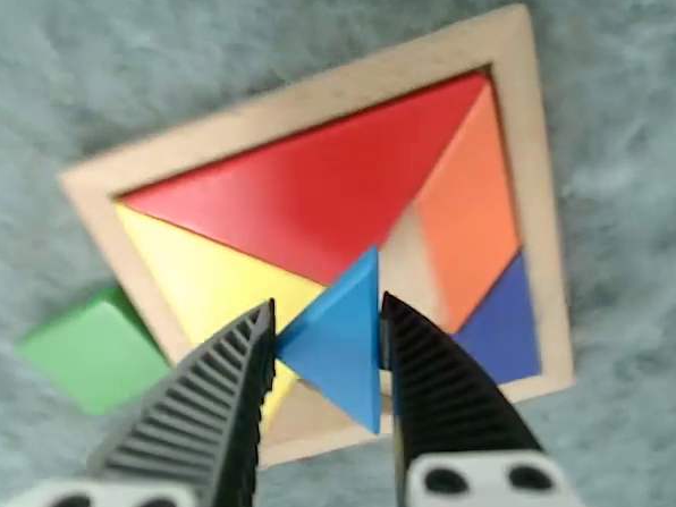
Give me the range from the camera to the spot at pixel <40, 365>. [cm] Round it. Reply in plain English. 16 centimeters, roughly.
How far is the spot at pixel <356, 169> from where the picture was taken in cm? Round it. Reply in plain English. That's 13 centimeters.
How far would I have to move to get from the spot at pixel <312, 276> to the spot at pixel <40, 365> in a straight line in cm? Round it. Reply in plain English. Just about 9 centimeters.
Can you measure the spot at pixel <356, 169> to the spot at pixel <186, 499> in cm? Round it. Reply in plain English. Approximately 9 centimeters.
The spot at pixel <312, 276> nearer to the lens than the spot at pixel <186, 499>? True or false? False.
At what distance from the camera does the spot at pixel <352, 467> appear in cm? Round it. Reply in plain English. It's 20 centimeters away.
